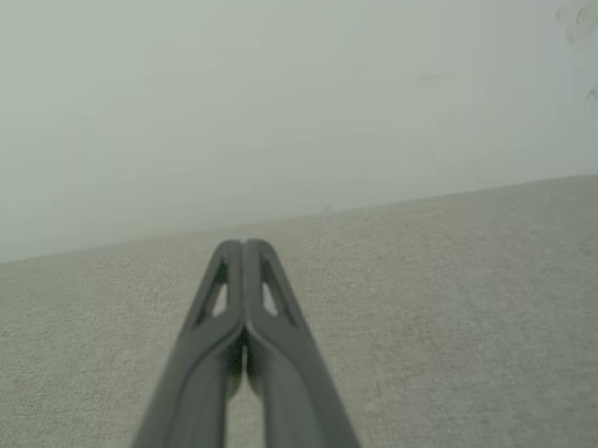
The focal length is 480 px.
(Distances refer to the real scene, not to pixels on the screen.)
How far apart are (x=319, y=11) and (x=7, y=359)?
0.49m

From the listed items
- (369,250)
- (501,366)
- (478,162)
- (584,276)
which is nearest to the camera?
(501,366)

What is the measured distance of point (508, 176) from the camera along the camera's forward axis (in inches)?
26.18

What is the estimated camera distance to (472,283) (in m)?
0.33

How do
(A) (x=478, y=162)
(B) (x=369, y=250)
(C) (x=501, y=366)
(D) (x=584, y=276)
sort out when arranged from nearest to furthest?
1. (C) (x=501, y=366)
2. (D) (x=584, y=276)
3. (B) (x=369, y=250)
4. (A) (x=478, y=162)

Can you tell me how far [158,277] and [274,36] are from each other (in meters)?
0.34

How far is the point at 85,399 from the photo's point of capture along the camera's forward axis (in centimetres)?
27.6

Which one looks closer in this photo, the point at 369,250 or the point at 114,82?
the point at 369,250

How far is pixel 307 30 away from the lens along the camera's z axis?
0.57 meters

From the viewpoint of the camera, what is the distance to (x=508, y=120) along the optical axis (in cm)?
63.4

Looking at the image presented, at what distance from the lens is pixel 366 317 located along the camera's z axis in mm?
313

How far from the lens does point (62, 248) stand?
0.70m

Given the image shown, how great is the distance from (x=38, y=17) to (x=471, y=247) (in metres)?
0.56

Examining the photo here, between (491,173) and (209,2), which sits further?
(491,173)

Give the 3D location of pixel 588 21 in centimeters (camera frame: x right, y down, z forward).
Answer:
(33.2, -23.3, 58.6)

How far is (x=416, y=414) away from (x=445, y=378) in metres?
0.03

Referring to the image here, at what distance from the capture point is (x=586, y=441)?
0.22 m

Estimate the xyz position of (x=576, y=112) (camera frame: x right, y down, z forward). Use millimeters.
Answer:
(340, -138, 633)

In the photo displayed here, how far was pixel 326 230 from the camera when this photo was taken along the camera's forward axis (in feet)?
1.44

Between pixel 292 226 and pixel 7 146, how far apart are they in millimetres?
448

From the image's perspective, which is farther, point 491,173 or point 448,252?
point 491,173

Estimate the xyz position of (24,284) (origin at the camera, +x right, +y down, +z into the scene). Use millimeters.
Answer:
(-263, 58, 429)

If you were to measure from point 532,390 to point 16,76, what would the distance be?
2.132 feet
